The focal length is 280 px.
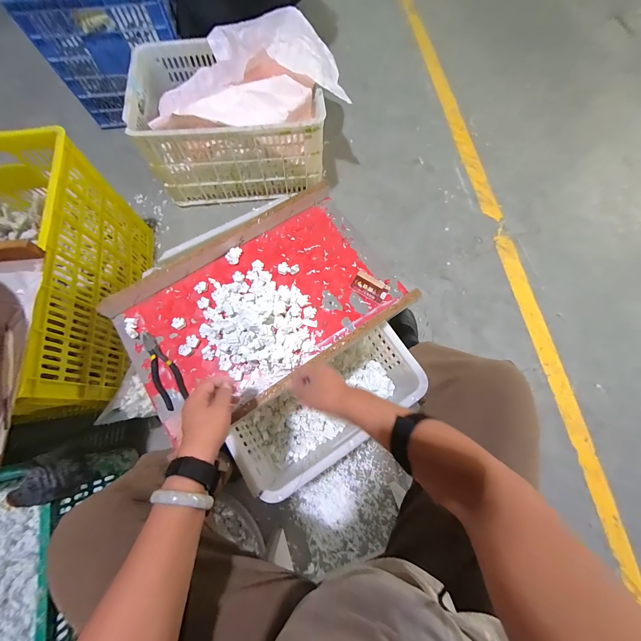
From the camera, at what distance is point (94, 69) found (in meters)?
1.009

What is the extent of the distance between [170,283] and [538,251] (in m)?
1.257

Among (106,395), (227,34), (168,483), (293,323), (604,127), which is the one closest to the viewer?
(168,483)

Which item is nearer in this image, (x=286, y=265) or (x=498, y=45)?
(x=286, y=265)

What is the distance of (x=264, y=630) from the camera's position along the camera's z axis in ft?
1.190

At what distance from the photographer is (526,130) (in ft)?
4.098

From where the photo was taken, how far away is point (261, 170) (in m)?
0.981

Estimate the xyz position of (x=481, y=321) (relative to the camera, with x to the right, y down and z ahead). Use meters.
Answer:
(0.550, 0.002, 0.961)

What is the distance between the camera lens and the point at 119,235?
33.95 inches

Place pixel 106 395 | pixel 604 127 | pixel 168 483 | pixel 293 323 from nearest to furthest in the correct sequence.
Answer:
pixel 168 483
pixel 293 323
pixel 106 395
pixel 604 127

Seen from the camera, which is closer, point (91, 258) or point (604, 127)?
point (91, 258)

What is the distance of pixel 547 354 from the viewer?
940 millimetres

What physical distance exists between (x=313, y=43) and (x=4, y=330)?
1154mm

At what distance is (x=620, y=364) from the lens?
1.008 metres

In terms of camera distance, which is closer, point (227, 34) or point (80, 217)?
point (80, 217)

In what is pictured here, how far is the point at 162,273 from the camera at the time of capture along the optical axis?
2.069 feet

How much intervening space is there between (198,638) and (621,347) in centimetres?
139.4

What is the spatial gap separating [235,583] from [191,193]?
1.126 metres

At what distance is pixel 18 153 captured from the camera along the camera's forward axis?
0.735 meters

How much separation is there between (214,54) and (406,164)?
2.586 ft

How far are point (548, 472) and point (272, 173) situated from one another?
1352mm

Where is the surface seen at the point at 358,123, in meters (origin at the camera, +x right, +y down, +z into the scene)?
(0.164, -0.857, 1.222)

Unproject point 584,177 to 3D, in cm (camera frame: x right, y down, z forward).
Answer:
(112.2, -60.7, 119.4)
